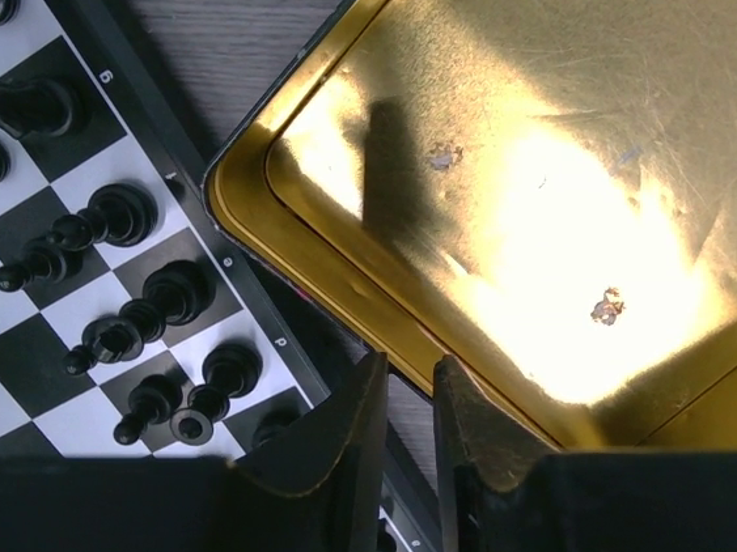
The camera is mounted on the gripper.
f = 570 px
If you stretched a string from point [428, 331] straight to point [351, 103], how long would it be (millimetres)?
80 millimetres
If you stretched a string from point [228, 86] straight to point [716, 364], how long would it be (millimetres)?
191 millimetres
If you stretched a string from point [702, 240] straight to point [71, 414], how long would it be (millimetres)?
228 millimetres
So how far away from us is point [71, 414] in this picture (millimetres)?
211 millimetres
